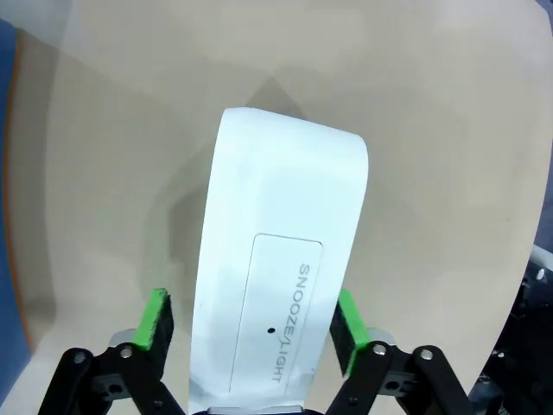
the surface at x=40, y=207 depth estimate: 6.0 inches
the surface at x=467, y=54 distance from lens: 5.8 inches
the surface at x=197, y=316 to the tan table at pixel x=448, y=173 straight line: 6.1 inches
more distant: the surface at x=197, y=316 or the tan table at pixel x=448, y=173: the tan table at pixel x=448, y=173
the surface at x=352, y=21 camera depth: 5.6 inches
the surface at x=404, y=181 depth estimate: 6.5 inches
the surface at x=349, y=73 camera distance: 5.9 inches
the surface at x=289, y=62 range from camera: 5.8 inches
